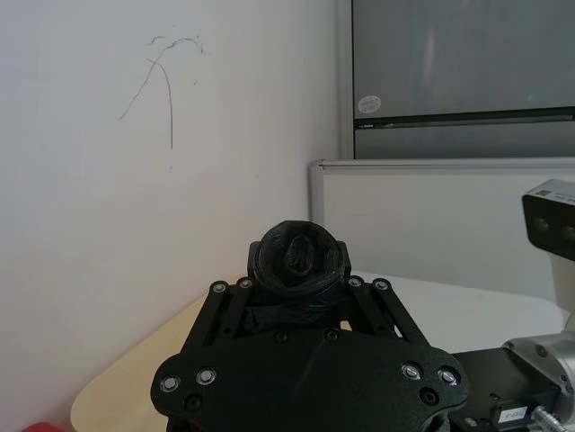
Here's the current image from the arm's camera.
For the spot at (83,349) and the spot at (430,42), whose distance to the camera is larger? the spot at (430,42)
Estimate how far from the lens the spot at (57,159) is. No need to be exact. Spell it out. thirty-two centimetres
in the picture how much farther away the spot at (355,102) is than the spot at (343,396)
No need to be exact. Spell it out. eighty-four centimetres
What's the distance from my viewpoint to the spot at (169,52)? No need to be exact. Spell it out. forty-two centimetres
